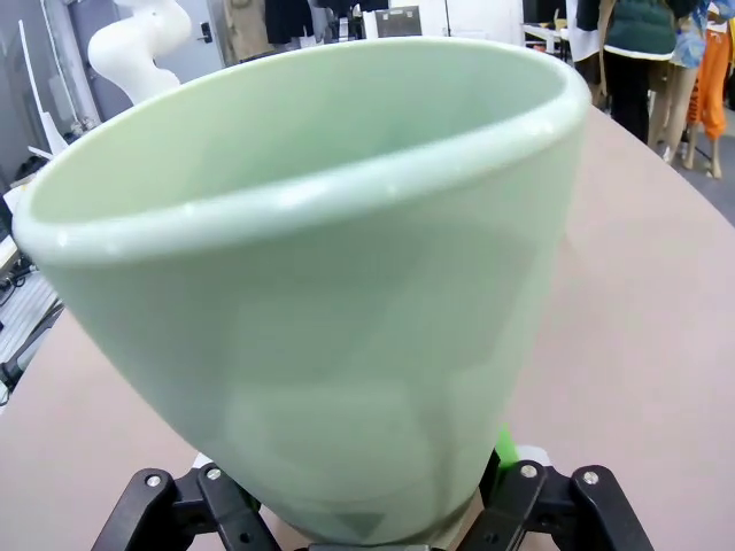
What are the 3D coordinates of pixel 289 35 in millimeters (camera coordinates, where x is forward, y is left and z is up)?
(3308, 735, 2371)

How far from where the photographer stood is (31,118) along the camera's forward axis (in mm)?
768

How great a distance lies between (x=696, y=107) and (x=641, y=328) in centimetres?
277.2

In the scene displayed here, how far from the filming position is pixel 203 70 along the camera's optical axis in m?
3.319

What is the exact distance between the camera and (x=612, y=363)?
19.3 centimetres

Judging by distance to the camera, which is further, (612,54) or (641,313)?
(612,54)

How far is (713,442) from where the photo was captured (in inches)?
5.65

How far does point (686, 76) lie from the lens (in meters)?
1.402

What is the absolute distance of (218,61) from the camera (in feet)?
10.678

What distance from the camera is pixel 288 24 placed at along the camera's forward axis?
10.628ft

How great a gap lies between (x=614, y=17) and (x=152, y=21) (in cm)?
166.4

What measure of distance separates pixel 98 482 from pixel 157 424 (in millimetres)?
51

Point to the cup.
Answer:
(346,299)

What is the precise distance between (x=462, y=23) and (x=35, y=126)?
3705 millimetres

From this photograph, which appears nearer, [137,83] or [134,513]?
[134,513]

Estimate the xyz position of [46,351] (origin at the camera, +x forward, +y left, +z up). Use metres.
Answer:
(0.263, 0.262, -0.050)

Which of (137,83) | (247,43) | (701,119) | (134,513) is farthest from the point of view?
(247,43)

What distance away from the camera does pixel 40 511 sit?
0.521ft
